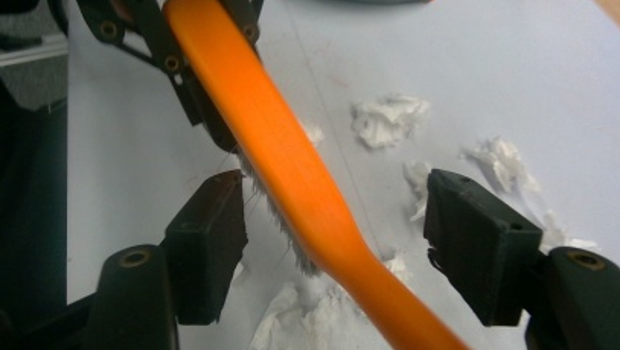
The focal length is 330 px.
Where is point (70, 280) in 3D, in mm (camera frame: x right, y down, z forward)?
(-153, 68, 209)

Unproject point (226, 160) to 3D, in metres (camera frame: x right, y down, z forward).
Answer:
(-0.063, -0.011, 0.248)

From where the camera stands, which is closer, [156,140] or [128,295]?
[128,295]

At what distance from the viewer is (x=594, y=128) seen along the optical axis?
270 millimetres

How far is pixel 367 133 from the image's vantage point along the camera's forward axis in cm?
25.8

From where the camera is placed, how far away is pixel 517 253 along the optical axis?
0.069 metres

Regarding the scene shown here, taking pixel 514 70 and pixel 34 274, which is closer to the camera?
pixel 34 274

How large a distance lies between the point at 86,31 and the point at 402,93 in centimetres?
28.8

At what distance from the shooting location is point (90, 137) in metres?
0.252

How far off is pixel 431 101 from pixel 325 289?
17.5 centimetres

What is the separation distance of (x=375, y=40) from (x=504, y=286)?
0.275 metres

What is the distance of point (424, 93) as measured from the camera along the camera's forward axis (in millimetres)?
280

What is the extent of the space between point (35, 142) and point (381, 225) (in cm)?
29.5

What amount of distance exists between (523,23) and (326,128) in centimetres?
22.5

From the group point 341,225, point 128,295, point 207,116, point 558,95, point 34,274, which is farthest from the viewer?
point 558,95

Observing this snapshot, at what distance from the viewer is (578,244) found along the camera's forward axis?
0.744 feet

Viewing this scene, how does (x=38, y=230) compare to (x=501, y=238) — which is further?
(x=38, y=230)

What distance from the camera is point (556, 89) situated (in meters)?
0.285

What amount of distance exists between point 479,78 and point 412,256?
6.74 inches

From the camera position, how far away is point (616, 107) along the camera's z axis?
27.9 cm

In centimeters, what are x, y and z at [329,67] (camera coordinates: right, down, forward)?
(1.7, -9.3, 28.8)

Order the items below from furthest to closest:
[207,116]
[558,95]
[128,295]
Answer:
[558,95]
[207,116]
[128,295]

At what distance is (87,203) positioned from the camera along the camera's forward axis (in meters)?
0.231
